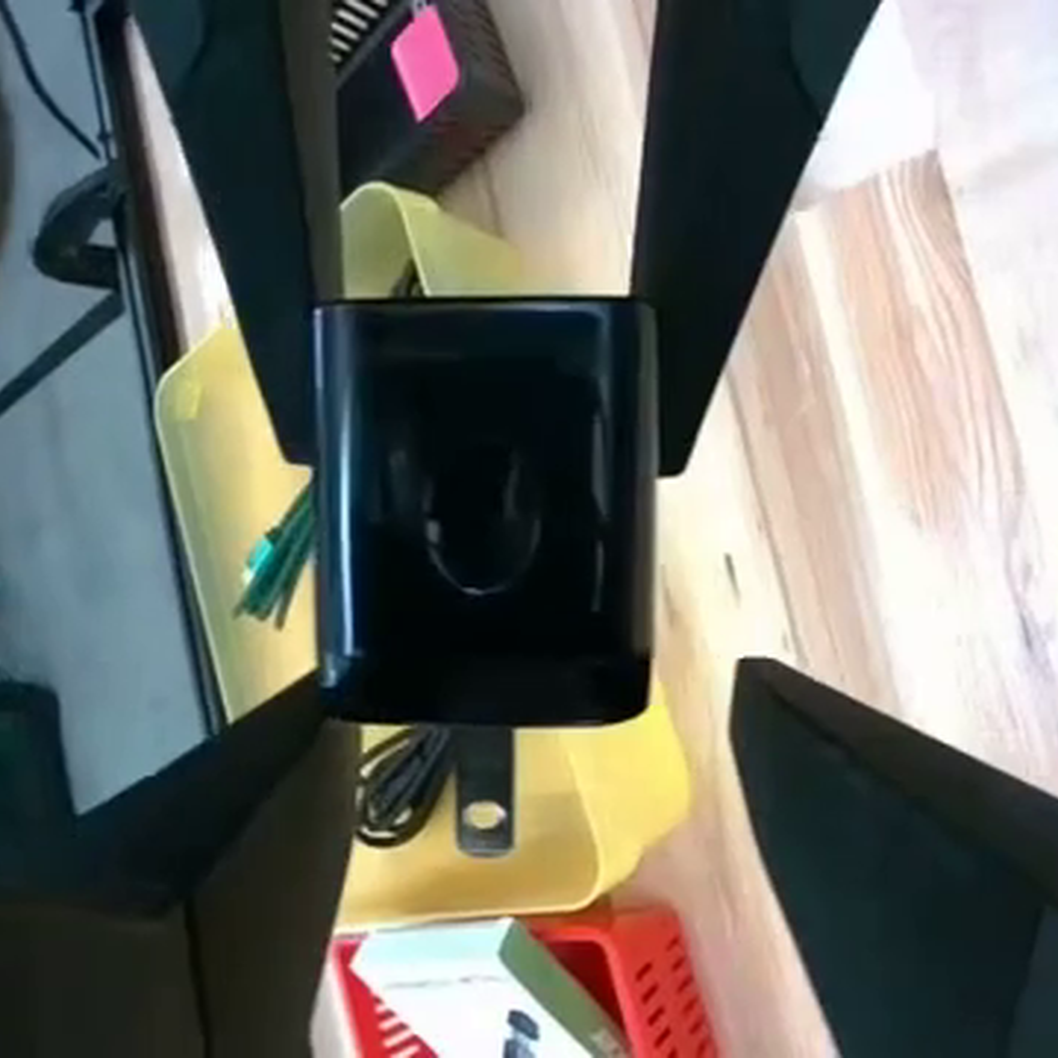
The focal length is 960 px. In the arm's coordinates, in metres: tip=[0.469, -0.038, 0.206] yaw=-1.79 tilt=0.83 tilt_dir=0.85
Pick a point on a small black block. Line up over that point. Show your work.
Small black block: at (486, 504)
Spot straight below the gripper: (1034, 613)
Error right in the image: about 0.014 m (measured parallel to the ground, though from here the point appears left of the landing spot)
Error up in the image: about 0.021 m
Image right, in the arm's axes = (cos(yaw), sin(yaw)) = (cos(-1.79), sin(-1.79)) = (-0.217, -0.976)
Image up, in the arm's axes = (-sin(yaw), cos(yaw)) = (0.976, -0.217)
Move = error right * image right + error up * image up = 0.014 * (-0.217, -0.976) + 0.021 * (0.976, -0.217) = (0.017, -0.018) m
New position = tip + move = (0.469, -0.038) + (0.017, -0.018) = (0.486, -0.056) m
Distance to move = sqrt(0.017^2 + (-0.018)^2) = 0.025 m
Lined up already (within 0.02 m)? 0.025 >= 0.02, so no
